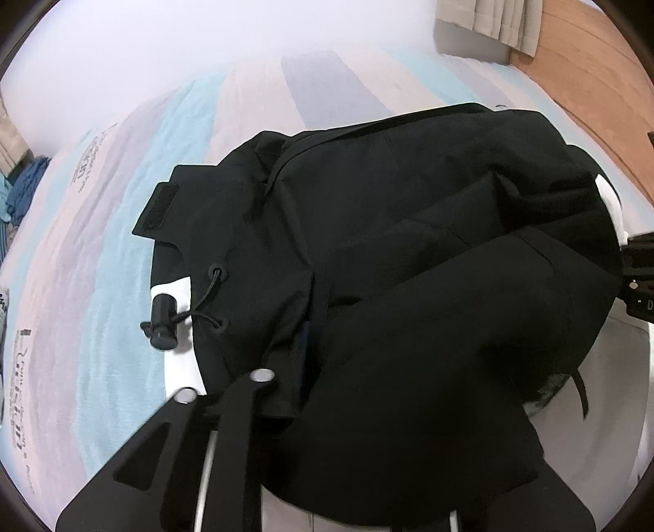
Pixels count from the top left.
In camera coordinates, the spot at (x=134, y=176) has a depth of 31 centimeters.
From where the picture was taken, the spot at (x=225, y=129) is about 34 centimeters away.
The camera is separated from the spot at (x=417, y=64) by 47 centimeters.
Looking through the camera, the spot at (x=142, y=267) is about 20 centimeters away.
Comparing the spot at (x=111, y=258) and the spot at (x=264, y=251), the smaller distance from the camera belongs to the spot at (x=264, y=251).
